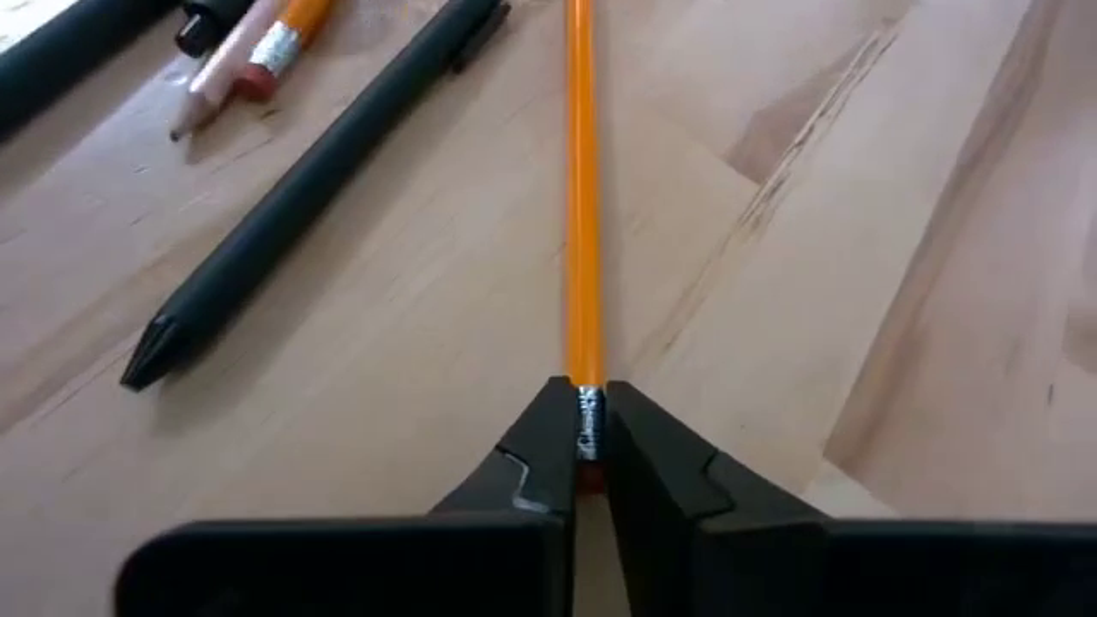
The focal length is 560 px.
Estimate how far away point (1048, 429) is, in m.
0.133
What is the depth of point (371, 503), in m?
0.097
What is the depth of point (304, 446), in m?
0.098
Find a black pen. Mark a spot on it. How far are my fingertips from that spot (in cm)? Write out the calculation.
Where the fingertips would meet: at (604, 410), depth ~ 11.0 cm
Black pen: at (211, 297), depth ~ 10.1 cm
Ahead = object depth - fingertip depth = 10.1 - 11.0 = -0.9 cm
Right of the fingertips ~ -7.3 cm
Down from the fingertips ~ -2.2 cm
Total distance = sqrt(ahead**2 + right**2 + down**2) = sqrt((-0.9)**2 + (-7.3)**2 + (-2.2)**2) = 7.7 cm
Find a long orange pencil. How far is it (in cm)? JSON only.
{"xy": [585, 259], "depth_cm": 12.0}
